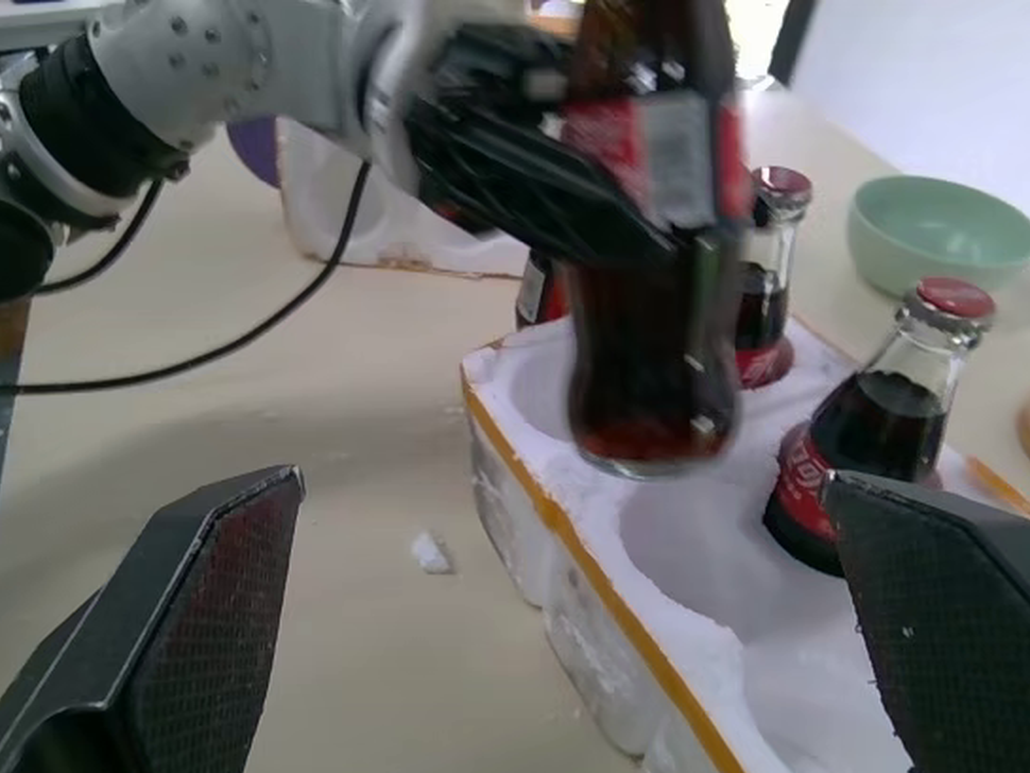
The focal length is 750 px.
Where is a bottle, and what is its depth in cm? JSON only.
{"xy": [881, 426], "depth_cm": 27.5}
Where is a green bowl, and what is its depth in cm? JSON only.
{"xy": [957, 244], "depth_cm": 59.1}
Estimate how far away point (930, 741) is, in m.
0.08
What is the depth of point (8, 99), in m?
0.28
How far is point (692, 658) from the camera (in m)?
0.25
